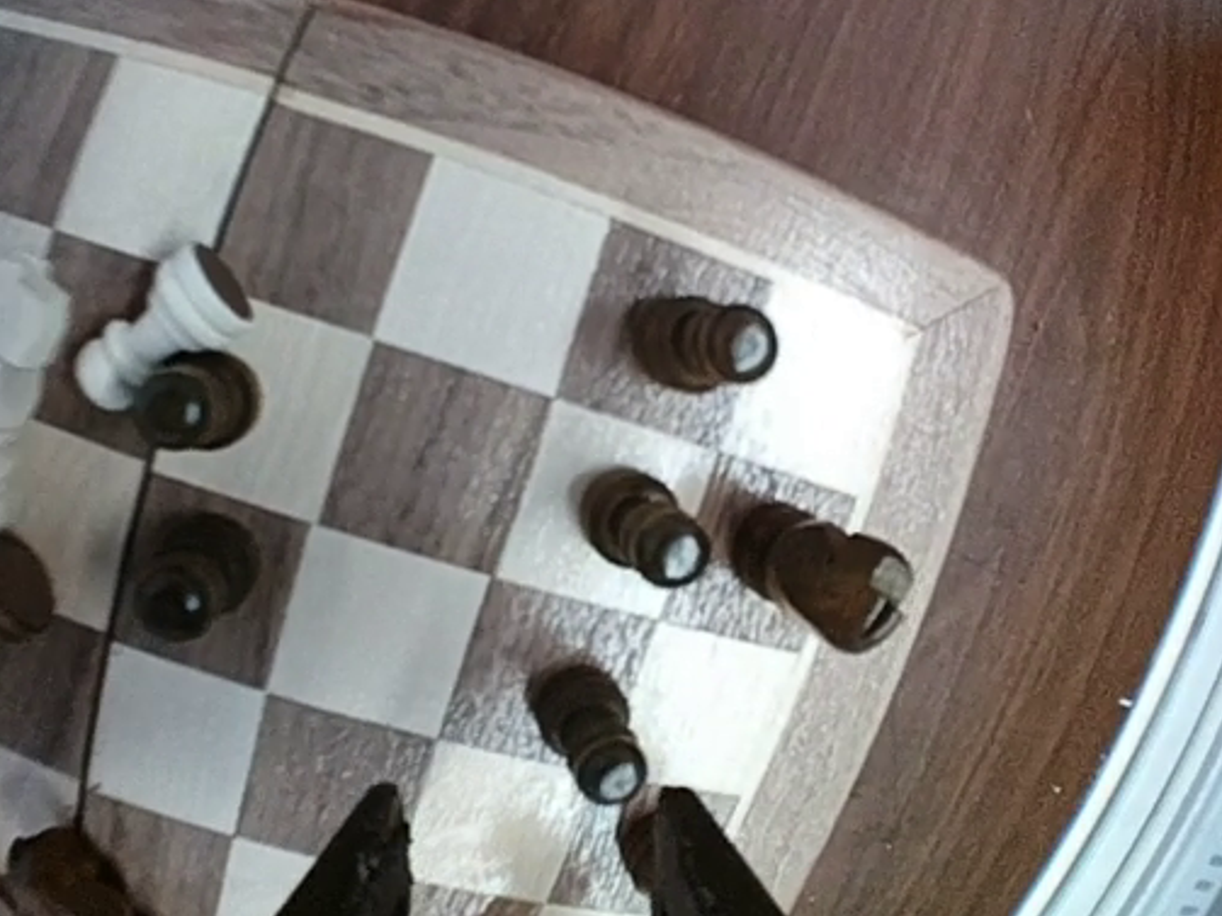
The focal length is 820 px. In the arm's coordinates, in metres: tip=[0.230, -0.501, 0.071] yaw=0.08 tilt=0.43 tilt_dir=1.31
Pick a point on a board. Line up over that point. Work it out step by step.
Board: at (440, 212)
Going straight down, the gripper lands at: (499, 709)
Error right in the image ≈ -0.009 m
Error up in the image ≈ 0.082 m
Image right, in the arm's axes = (cos(yaw), sin(yaw)) = (cos(0.08), sin(0.08)) = (0.997, 0.080)
Image up, in the arm's axes = (-sin(yaw), cos(yaw)) = (-0.080, 0.997)
Move = error right × image right + error up × image up = -0.009 × (0.997, 0.080) + 0.082 × (-0.080, 0.997) = (-0.016, 0.081) m
New position = tip + move = (0.230, -0.501) + (-0.016, 0.081) = (0.214, -0.420) m
Length of the move = √((-0.016)² + 0.081²) = 0.083 m
Lined up before the move (within 0.02 m)? 0.083 ≥ 0.02, so no
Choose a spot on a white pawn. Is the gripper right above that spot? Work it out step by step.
White pawn: at (197, 309)
Going straight down, the gripper lands at: (499, 709)
Error right in the image ≈ -0.044 m
Error up in the image ≈ 0.066 m
Image right, in the arm's axes = (cos(yaw), sin(yaw)) = (cos(0.08), sin(0.08)) = (0.997, 0.080)
Image up, in the arm's axes = (-sin(yaw), cos(yaw)) = (-0.080, 0.997)
Move = error right × image right + error up × image up = -0.044 × (0.997, 0.080) + 0.066 × (-0.080, 0.997) = (-0.049, 0.062) m
New position = tip + move = (0.230, -0.501) + (-0.049, 0.062) = (0.181, -0.439) m
Length of the move = √((-0.049)² + 0.062²) = 0.079 m
Lined up (within 0.02 m)? 0.079 ≥ 0.02, so no
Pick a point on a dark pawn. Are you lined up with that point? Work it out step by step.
Dark pawn: at (581, 705)
Going straight down, the gripper lands at: (499, 709)
Error right in the image ≈ 0.012 m
Error up in the image ≈ 0.004 m
Image right, in the arm's axes = (cos(yaw), sin(yaw)) = (cos(0.08), sin(0.08)) = (0.997, 0.080)
Image up, in the arm's axes = (-sin(yaw), cos(yaw)) = (-0.080, 0.997)
Move = error right × image right + error up × image up = 0.012 × (0.997, 0.080) + 0.004 × (-0.080, 0.997) = (0.012, 0.005) m
New position = tip + move = (0.230, -0.501) + (0.012, 0.005) = (0.242, -0.496) m
Length of the move = √(0.012² + 0.005²) = 0.013 m
Lined up (within 0.02 m)? 0.013 < 0.02, so yes
